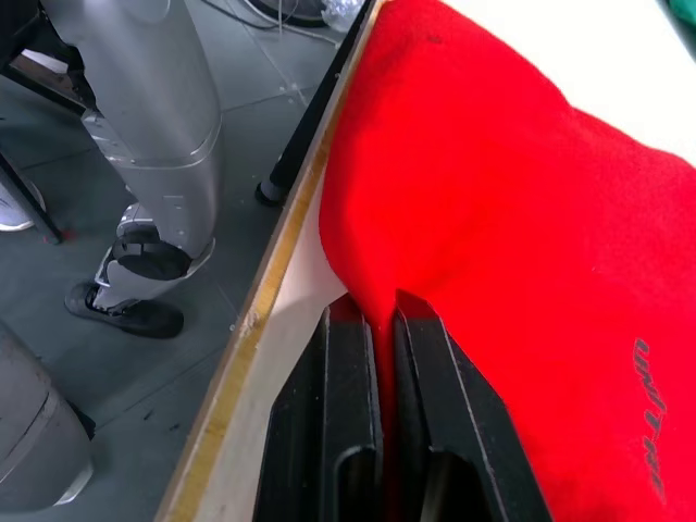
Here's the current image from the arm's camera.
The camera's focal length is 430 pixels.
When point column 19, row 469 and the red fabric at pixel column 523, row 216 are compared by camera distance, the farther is point column 19, row 469.
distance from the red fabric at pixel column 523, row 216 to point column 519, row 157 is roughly 25 mm
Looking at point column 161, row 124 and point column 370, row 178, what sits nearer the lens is point column 370, row 178.
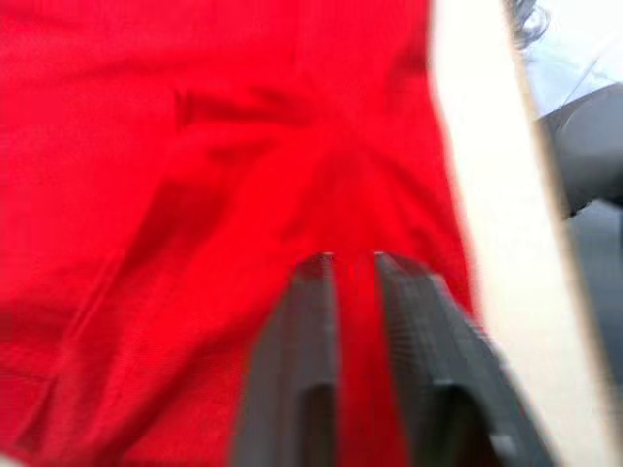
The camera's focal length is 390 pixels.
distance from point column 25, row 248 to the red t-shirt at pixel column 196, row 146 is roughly 61 mm
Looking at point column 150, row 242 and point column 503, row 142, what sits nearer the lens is point column 150, row 242.
